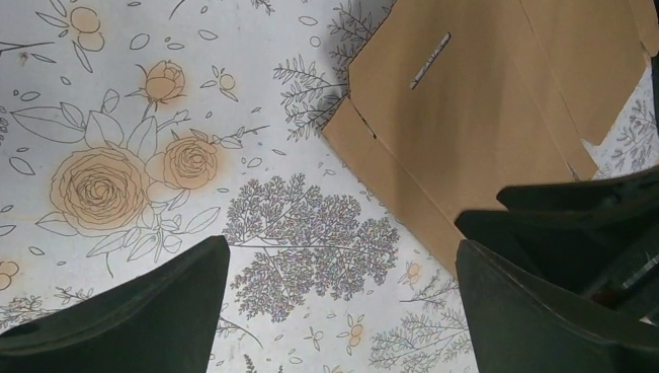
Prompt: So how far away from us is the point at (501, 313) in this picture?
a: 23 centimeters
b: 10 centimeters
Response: b

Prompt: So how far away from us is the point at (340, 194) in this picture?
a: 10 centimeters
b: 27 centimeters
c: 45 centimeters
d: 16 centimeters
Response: b

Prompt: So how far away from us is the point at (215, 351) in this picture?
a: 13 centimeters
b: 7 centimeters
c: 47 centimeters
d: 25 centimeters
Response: d

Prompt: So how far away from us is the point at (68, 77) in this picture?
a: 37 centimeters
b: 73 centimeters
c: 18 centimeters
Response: c

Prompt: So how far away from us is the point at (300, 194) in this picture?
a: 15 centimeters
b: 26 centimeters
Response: b

